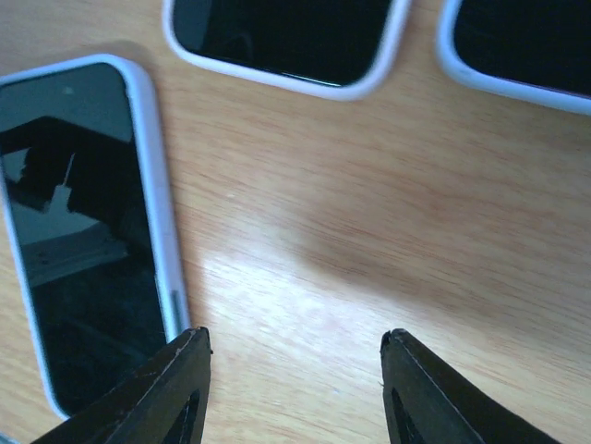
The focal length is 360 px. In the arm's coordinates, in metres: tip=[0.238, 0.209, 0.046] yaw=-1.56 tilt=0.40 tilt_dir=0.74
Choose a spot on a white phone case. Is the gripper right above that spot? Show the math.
White phone case: at (140, 87)
Where the gripper would land: (324, 296)
Gap right in the image ≈ -0.065 m
Gap up in the image ≈ 0.075 m
Image right, in the arm's axes = (cos(yaw), sin(yaw)) = (cos(-1.56), sin(-1.56)) = (0.011, -1.000)
Image up, in the arm's axes = (-sin(yaw), cos(yaw)) = (1.000, 0.011)
Move = gap right · image right + gap up · image up = -0.065 · (0.011, -1.000) + 0.075 · (1.000, 0.011) = (0.074, 0.066) m
New position = tip + move = (0.238, 0.209) + (0.074, 0.066) = (0.312, 0.275) m
Length of the move = √(0.074² + 0.066²) = 0.099 m
Lined up (within 0.02 m)? 0.099 ≥ 0.02, so no
